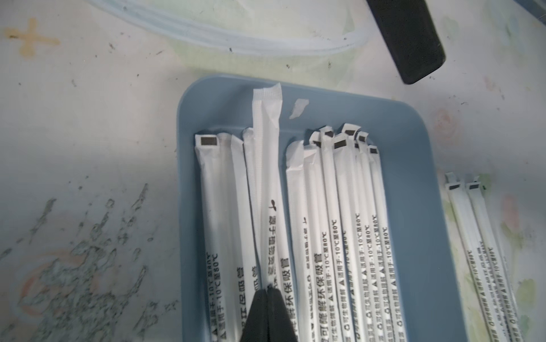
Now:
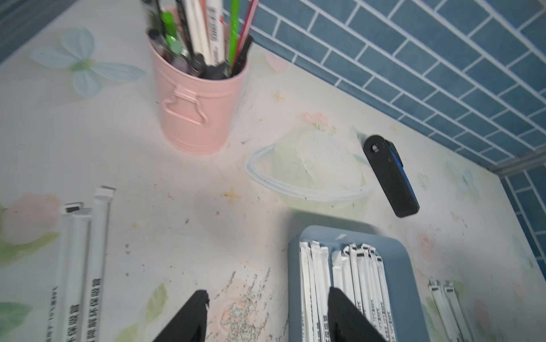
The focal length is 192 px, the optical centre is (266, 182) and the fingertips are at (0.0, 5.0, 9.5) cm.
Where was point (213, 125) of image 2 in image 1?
out of view
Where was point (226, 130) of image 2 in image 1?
out of view
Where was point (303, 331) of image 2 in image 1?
[214, 283]
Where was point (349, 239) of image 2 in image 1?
[318, 117]
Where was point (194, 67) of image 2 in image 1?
out of view
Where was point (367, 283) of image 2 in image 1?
[350, 190]
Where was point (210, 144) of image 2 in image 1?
out of view
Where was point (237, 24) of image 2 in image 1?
out of view
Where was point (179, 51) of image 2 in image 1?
out of view
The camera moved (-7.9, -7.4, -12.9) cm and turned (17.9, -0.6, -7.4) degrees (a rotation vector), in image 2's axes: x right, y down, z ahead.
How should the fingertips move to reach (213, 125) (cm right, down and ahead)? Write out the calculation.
Match in image 1: out of view, so can't triangulate
Depth: about 22.3 cm
Right of the camera: about -6.2 cm
Down from the camera: about -6.2 cm
From the fingertips = (right, down, depth) - fingertips = (-6.2, -6.2, 22.3) - (0.0, 5.0, 9.5) = (-6.2, -11.2, 12.8) cm
Would the fingertips close on that exact spot? no
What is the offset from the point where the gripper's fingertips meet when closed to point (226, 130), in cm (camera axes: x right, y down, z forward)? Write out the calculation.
Match in image 1: out of view, so can't triangulate
Depth: about 25.4 cm
Right of the camera: about -5.4 cm
Down from the camera: about -6.4 cm
From the fingertips = (right, down, depth) - fingertips = (-5.4, -6.4, 25.4) - (0.0, 5.0, 9.5) = (-5.4, -11.4, 15.9) cm
Would the fingertips close on that exact spot? no
